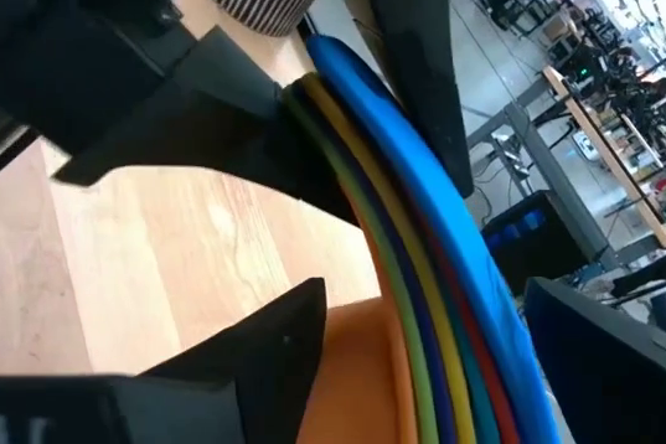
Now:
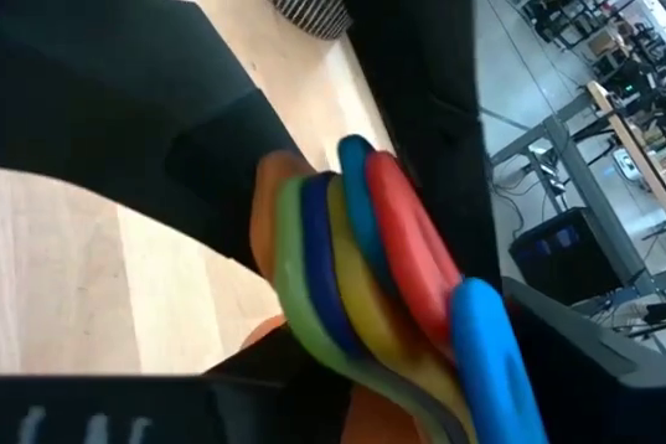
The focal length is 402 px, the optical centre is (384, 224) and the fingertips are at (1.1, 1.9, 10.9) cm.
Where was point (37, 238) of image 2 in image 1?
out of view
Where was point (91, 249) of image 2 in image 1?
[31, 266]
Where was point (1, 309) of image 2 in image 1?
out of view
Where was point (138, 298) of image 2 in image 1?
[88, 314]
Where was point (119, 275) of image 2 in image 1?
[66, 293]
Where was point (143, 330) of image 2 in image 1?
[94, 342]
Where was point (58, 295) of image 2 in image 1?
out of view
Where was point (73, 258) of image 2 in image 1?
[11, 276]
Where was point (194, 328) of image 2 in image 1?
[151, 338]
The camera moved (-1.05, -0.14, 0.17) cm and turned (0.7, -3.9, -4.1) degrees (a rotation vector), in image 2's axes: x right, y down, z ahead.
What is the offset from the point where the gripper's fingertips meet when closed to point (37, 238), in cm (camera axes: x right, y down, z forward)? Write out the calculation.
Match in image 1: out of view, so can't triangulate
Estimated depth ≈ 20.2 cm
Right of the camera ≈ -17.7 cm
Down from the camera ≈ 0.7 cm
Offset = (right, down, depth) − fingertips = (-17.7, 0.7, 20.2) − (1.1, 1.9, 10.9) = (-18.8, -1.2, 9.3) cm
Would the fingertips close on that exact spot? no
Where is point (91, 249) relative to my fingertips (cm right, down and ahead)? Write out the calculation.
Match in image 1: (31, 266)
Lens distortion: small
Without the rotation = (31, 266) rotated by (-0.7, 3.9, 4.1) degrees = (74, 245)
Parallax in x = 74 − 91 = -17 px
Pixels from centre = 74 − 384 = -310 px
Depth = (focal length × move right − pixels from centre × move ahead) / parallax = (402 × (-1.05) − (-310) × 0.17) / (-17) = (-422.1 − (-52.7)) / (-17) = -369.4 / (-17) = 21.7 cm
Right of the camera ≈ -16.1 cm
Down from the camera ≈ 1.4 cm
Offset = (right, down, depth) − fingertips = (-16.1, 1.4, 21.7) − (1.1, 1.9, 10.9) = (-17.2, -0.5, 10.8) cm
Would the fingertips close on that exact spot? no
